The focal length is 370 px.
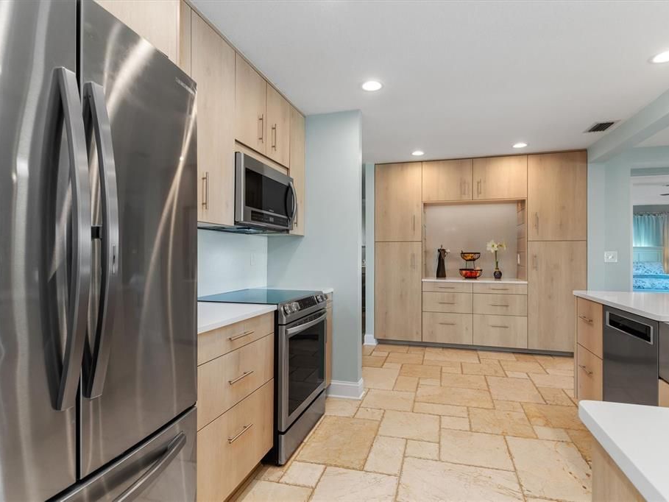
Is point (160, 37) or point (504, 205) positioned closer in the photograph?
point (160, 37)

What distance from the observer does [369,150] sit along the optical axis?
447 cm

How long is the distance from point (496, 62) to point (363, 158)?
2.54 meters

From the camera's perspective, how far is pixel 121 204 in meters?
0.95

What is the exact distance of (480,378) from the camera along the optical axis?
142 inches

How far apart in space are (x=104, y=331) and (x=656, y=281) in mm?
7089

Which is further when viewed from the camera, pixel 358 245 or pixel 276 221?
pixel 358 245

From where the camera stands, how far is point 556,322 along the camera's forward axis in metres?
4.36

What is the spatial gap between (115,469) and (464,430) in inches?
89.6

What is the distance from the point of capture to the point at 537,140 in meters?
3.98

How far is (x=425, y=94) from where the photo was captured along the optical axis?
9.45 feet

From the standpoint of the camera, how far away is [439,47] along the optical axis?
7.23 feet

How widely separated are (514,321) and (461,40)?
11.4 ft

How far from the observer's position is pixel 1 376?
69 centimetres

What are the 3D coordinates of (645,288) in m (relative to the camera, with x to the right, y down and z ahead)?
(4.75, 0.57, 5.48)

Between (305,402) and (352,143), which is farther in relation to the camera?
(352,143)

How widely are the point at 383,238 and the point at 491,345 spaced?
1928mm

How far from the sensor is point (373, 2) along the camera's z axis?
6.02ft

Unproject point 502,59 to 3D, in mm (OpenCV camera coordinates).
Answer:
(1067, -1217, 2322)

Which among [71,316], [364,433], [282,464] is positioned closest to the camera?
[71,316]

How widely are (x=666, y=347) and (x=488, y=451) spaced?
45.4 inches

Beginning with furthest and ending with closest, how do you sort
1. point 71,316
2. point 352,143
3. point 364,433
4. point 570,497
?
point 352,143 > point 364,433 > point 570,497 > point 71,316

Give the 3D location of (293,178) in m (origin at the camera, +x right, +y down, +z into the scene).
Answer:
(-0.34, -0.60, 3.11)
